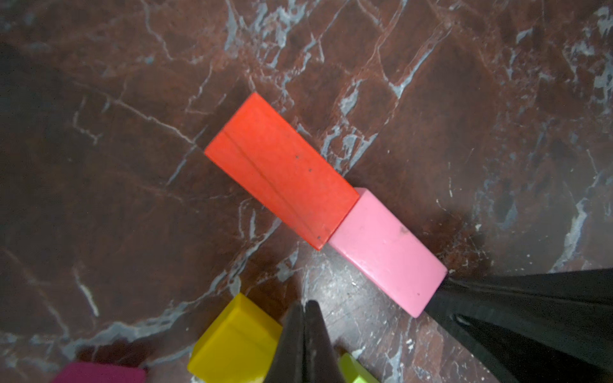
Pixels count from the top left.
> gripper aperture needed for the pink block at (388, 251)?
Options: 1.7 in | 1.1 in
1.1 in
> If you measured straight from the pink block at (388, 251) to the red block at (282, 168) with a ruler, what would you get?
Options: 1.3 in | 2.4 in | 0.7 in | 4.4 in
2.4 in
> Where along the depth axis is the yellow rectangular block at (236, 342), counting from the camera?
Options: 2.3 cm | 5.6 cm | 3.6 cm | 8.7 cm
8.7 cm
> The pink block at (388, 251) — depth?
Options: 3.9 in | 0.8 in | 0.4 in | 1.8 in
3.9 in
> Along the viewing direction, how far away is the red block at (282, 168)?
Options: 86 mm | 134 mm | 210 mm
86 mm
